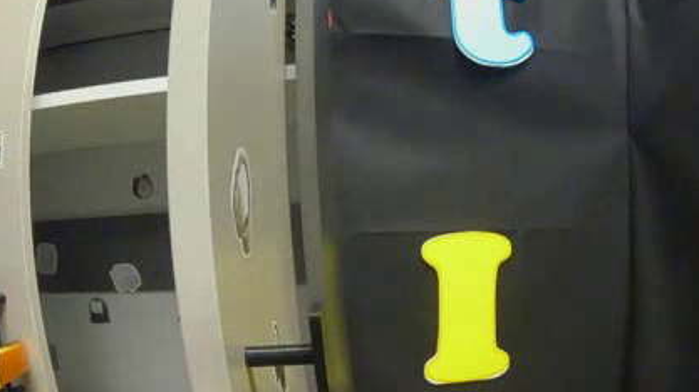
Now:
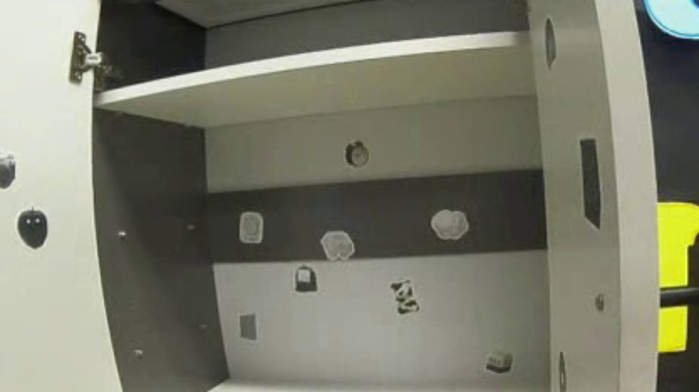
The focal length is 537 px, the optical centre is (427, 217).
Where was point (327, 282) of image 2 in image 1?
[118, 313]
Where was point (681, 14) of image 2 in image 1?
[490, 41]
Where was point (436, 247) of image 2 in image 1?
hidden
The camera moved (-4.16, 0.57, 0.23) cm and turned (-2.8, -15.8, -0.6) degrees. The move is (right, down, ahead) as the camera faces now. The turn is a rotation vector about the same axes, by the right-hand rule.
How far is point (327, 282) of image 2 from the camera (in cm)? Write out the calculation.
Same point in image 1: (118, 313)
Lens distortion: too large to triangulate
Estimated depth ~ 31.0 cm
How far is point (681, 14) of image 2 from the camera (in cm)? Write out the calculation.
Same point in image 1: (490, 41)
Lens distortion: too large to triangulate
Estimated depth ~ 36.6 cm
